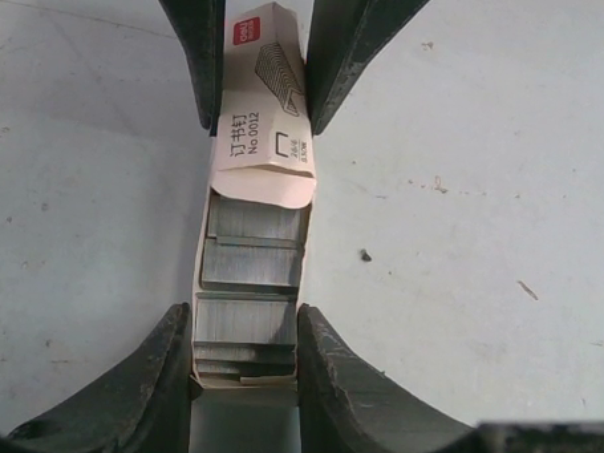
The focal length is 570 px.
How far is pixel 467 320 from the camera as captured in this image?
6.28 inches

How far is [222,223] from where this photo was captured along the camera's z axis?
0.496 feet

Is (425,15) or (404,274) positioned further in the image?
(425,15)

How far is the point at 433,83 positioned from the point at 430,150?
28 millimetres

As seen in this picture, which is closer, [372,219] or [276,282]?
[276,282]

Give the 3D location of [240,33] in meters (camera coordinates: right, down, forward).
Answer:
(-0.018, -0.055, 0.165)

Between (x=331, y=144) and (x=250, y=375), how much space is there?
0.081 meters

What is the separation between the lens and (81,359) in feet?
0.480

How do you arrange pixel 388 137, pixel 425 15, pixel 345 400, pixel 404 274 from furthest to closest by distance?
pixel 425 15 → pixel 388 137 → pixel 404 274 → pixel 345 400

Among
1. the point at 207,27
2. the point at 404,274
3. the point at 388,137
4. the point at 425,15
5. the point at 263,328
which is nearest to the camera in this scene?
the point at 207,27

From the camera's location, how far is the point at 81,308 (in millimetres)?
153

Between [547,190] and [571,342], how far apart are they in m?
0.048

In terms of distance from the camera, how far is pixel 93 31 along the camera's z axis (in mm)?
201

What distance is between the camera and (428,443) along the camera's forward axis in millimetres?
67

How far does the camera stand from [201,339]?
14.0 cm

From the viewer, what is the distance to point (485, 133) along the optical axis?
0.191m

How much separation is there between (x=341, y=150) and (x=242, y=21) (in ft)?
0.161

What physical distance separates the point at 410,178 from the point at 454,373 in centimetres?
6.1

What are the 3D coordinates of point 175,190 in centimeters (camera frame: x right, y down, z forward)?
(-3.9, -1.1, 17.3)

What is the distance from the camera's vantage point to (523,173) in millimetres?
184

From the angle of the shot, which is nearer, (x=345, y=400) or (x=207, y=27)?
(x=345, y=400)

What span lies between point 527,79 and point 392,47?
0.047 meters

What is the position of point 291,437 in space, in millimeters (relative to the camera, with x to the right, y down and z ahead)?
(-3, 53, 142)
